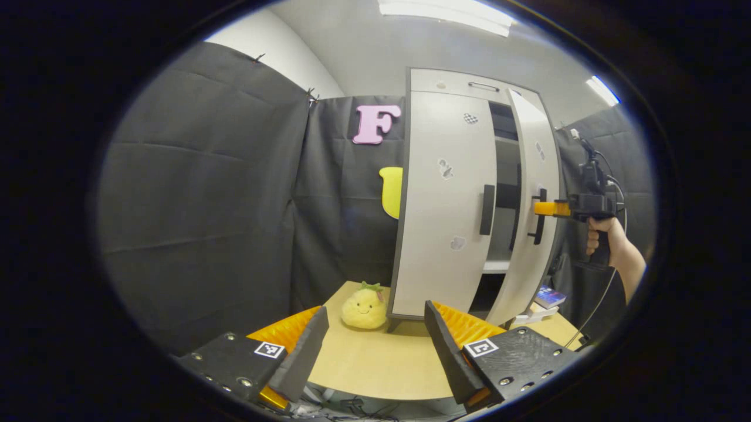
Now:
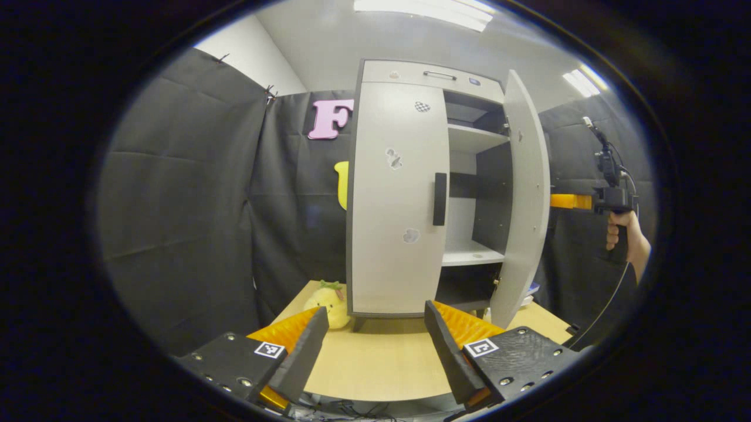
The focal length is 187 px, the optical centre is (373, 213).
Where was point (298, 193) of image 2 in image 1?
[343, 196]
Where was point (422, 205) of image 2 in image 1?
[470, 214]
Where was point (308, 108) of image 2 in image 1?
[351, 112]
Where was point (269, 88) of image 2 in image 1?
[309, 90]
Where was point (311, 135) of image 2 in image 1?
[355, 139]
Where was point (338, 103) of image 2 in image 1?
[382, 109]
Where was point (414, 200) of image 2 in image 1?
[463, 209]
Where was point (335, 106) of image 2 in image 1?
[379, 111]
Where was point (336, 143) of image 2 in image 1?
[381, 148]
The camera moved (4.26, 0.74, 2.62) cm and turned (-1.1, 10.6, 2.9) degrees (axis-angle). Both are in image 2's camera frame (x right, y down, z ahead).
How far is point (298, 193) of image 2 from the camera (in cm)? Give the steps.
In image 1: (343, 196)
Lens distortion: small
Without the rotation = (343, 196) rotated by (1.1, -10.6, -2.9) degrees = (305, 194)
Parallax in x = 305 - 298 = 7 px, too small to triangulate
Depth by eye: about 89.4 cm
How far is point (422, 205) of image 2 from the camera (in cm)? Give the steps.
In image 1: (470, 214)
Lens distortion: too large to triangulate
Depth by eye: about 44.5 cm
